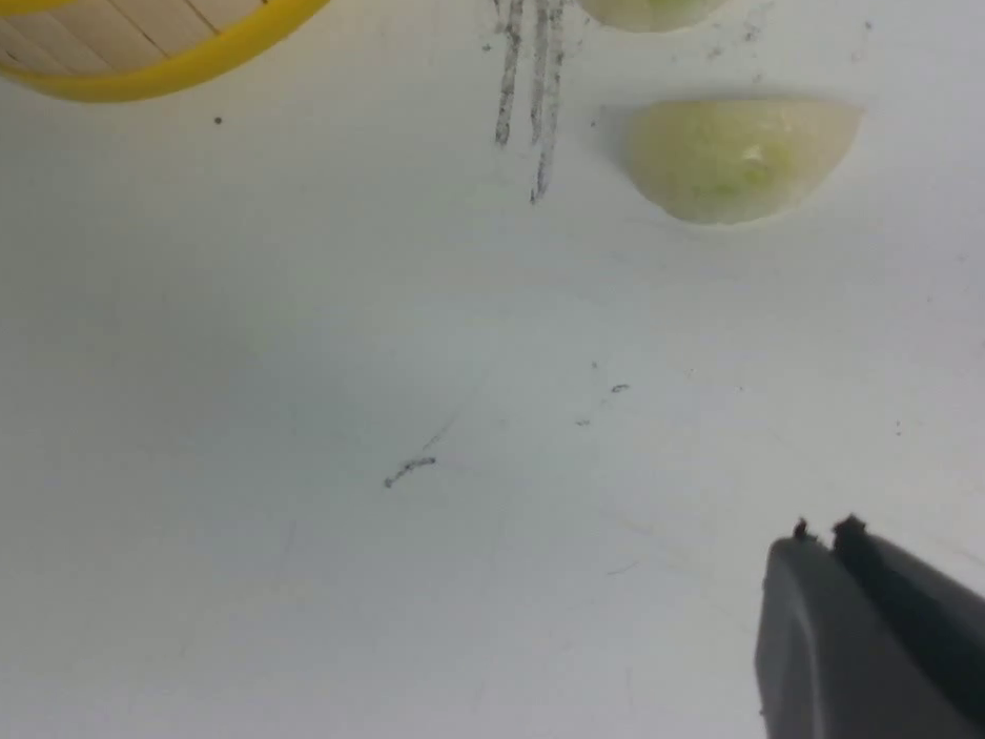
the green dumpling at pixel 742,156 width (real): 3.0 cm
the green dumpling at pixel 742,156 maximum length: 5.3 cm
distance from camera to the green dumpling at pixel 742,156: 22.9 cm
